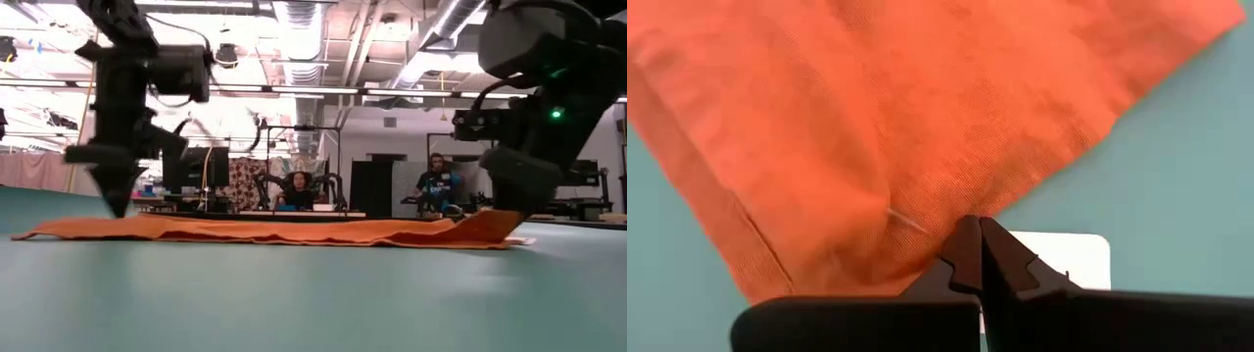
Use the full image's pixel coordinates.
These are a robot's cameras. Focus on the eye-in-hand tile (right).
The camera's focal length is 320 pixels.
the point at (x=717, y=315) distance from lens = 0.120 m
the point at (x=960, y=279) distance from lens = 0.064 m
the point at (x=1159, y=326) distance from lens = 0.035 m
